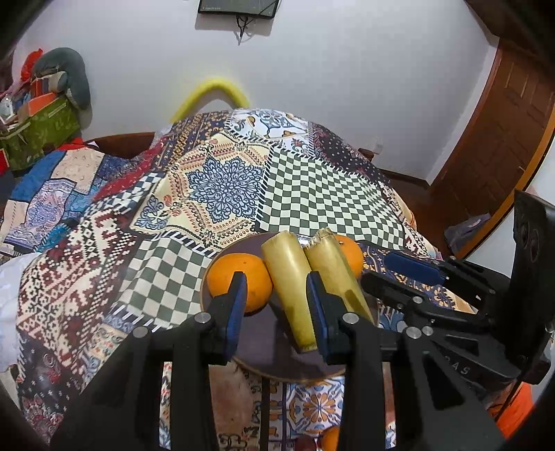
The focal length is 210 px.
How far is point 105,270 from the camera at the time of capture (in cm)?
16.7

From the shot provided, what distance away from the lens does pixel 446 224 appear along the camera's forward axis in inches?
60.51

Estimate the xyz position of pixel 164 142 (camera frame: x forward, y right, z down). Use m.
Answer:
(0.415, -0.260, -0.188)

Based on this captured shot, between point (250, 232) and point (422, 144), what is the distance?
77.24 inches

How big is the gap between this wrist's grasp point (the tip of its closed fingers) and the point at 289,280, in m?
0.046

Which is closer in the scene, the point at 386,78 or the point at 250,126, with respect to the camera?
the point at 250,126

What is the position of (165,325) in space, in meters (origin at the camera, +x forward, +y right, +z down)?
(0.162, -0.104, 0.094)

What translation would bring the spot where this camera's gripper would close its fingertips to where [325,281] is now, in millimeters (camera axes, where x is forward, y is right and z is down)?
(49, 42, 16)

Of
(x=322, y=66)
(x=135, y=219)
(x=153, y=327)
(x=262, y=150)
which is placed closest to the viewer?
(x=153, y=327)

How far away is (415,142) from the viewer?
1.493 meters

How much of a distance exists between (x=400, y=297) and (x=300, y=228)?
0.198 metres

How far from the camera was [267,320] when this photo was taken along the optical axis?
19.6 centimetres

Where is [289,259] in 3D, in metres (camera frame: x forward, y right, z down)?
(0.180, 0.009, 0.031)

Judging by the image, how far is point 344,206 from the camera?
35.4cm

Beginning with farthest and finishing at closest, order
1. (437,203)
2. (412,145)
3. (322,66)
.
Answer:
(437,203) → (412,145) → (322,66)

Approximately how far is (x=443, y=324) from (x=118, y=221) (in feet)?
1.083

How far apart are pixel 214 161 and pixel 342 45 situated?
1187 mm

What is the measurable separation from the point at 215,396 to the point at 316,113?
143.7cm

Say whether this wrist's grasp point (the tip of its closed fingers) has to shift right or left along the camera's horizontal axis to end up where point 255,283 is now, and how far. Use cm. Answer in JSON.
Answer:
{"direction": "left", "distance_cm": 1.9}

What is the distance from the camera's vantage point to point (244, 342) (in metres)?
0.167

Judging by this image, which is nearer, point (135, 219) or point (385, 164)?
point (135, 219)

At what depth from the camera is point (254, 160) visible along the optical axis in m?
0.356

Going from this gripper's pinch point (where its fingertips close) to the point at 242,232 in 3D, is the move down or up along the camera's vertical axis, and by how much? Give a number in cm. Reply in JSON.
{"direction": "up", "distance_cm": 2.3}

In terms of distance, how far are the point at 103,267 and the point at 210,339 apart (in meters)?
0.189

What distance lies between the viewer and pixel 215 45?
31.75 inches

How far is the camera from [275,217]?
1.016 ft

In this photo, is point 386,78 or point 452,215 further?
point 452,215
